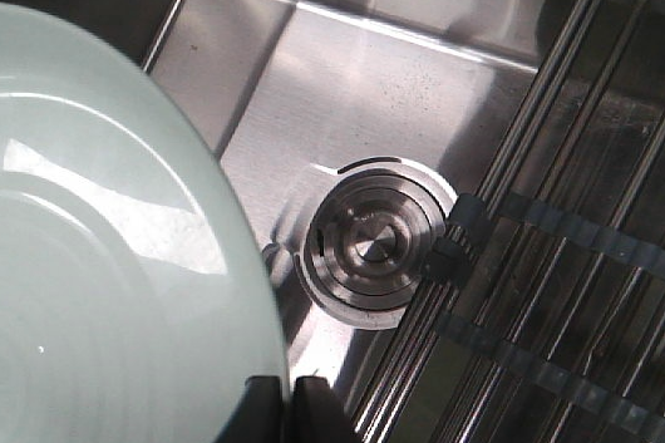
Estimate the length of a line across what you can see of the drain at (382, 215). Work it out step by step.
True span ~ 13.8 cm
Endpoints: (334, 315), (409, 162)
Apparent span = sqrt((409 - 334)**2 + (315 - 162)**2) = 170 px
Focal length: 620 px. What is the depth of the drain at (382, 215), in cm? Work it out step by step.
Distance from the camera = focal length * true span / apparent span = 620 * 13.8 / 170 = 50.3 cm
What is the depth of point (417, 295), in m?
0.286
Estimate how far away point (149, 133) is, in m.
0.146
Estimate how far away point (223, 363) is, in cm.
13.9
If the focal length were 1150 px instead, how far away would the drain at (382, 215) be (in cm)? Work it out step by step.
Distance from the camera = focal length * true span / apparent span = 1150 * 13.8 / 170 = 93.4 cm
